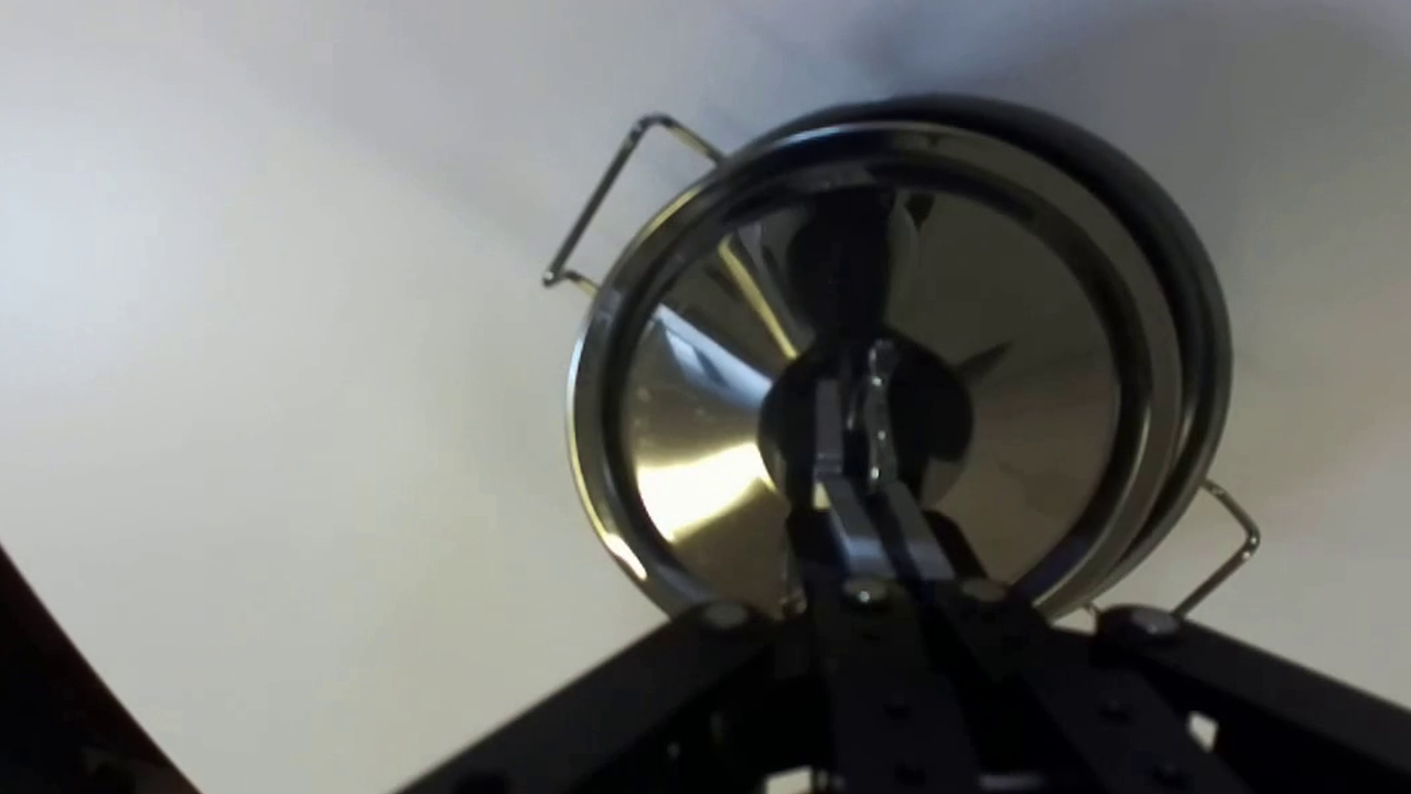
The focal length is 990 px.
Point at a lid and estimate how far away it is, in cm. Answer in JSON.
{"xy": [878, 229], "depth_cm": 16.8}
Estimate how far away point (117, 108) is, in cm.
20.2
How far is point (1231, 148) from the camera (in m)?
0.180
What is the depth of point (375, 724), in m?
0.271
